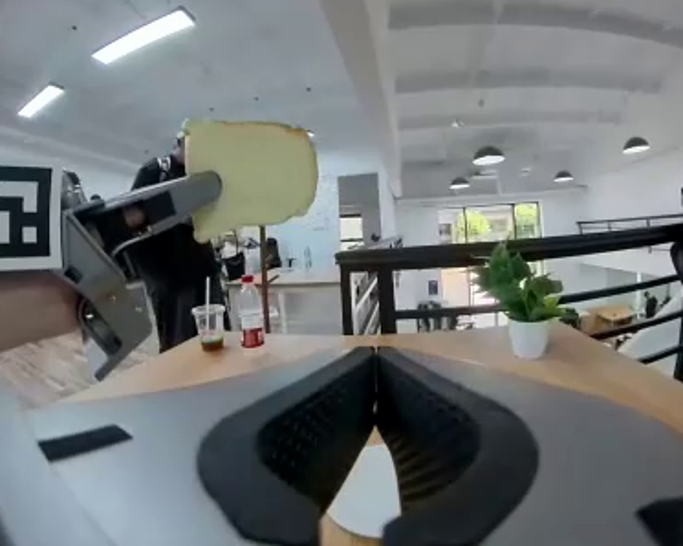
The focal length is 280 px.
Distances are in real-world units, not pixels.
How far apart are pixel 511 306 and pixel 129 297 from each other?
2.214ft

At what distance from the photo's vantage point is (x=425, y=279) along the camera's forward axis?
7.535 m

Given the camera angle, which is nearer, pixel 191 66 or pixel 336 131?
pixel 191 66

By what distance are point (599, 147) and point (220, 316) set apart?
807.3cm

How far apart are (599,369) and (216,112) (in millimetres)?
6267

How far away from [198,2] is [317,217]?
424.8cm

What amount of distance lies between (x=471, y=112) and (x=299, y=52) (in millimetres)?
3562

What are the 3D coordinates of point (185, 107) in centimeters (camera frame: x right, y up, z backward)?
(-309.7, 300.8, -438.5)

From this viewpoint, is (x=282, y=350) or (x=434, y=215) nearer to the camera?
(x=282, y=350)

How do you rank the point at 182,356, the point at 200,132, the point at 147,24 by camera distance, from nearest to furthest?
the point at 200,132 → the point at 182,356 → the point at 147,24

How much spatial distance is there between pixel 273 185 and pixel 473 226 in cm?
705.0

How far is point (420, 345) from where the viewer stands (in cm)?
76.3

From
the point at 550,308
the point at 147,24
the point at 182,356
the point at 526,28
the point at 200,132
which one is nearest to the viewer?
the point at 200,132

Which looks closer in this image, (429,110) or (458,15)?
(458,15)

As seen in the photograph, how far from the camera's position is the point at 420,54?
304.3 centimetres

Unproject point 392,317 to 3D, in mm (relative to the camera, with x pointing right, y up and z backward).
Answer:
(183, -165, -1002)

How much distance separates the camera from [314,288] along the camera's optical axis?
2006 mm

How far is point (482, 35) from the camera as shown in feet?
8.154

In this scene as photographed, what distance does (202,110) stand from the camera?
15.178ft

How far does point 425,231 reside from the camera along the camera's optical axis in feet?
22.572

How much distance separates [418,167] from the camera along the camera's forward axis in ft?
21.822

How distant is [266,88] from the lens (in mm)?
4051

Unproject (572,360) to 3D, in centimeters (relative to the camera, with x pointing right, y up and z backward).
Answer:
(51.2, -22.5, -51.1)
